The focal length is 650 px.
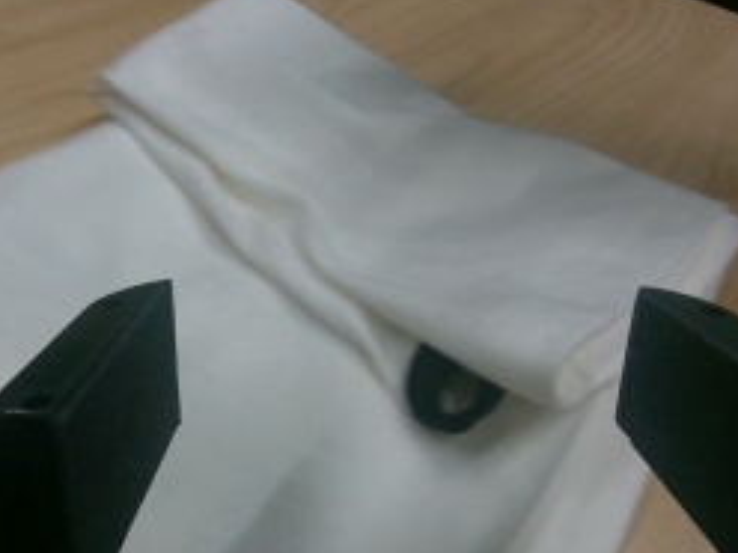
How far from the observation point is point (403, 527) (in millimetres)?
134

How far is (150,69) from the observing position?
0.677ft

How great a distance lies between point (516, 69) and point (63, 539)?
0.308 m

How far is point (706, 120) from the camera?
31.7 centimetres

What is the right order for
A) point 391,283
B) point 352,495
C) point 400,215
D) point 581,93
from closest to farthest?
point 352,495
point 391,283
point 400,215
point 581,93

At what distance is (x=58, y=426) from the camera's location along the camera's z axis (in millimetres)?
61

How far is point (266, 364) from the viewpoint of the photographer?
5.90 inches

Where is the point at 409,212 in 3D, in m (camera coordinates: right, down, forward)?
(0.011, -0.018, 0.184)

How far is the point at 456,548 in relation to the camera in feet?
0.440

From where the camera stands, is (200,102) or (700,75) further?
(700,75)

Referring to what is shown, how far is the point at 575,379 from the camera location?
134 mm

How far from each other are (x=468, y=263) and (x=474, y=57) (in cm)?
19.2

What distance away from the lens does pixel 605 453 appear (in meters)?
0.162

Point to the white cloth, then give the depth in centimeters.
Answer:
[302,361], 15.1 centimeters

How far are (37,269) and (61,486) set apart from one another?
112 mm

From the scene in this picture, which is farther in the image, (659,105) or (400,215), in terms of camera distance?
(659,105)

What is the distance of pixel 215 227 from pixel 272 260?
2.1 cm

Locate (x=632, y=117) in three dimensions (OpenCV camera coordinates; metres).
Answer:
(0.122, -0.074, 0.306)
